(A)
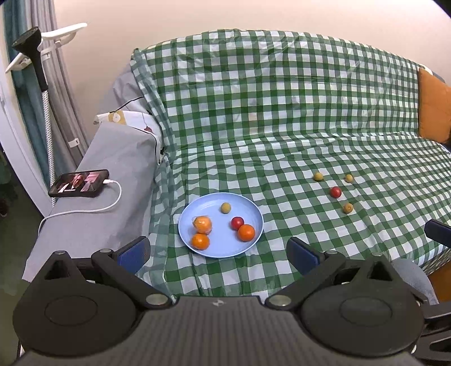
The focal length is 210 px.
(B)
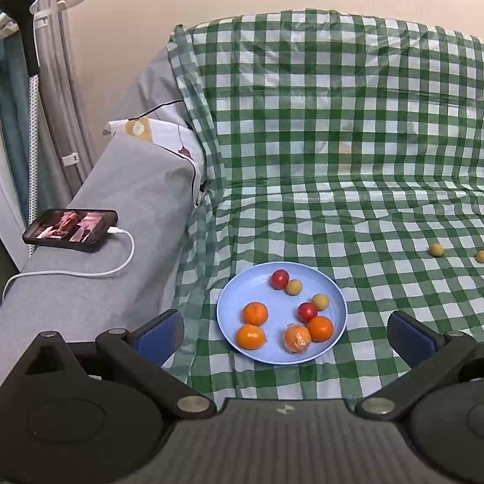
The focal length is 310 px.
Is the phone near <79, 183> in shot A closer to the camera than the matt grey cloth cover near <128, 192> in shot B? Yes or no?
Yes.
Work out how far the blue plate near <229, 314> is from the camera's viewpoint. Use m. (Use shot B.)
Approximately 0.453 meters.
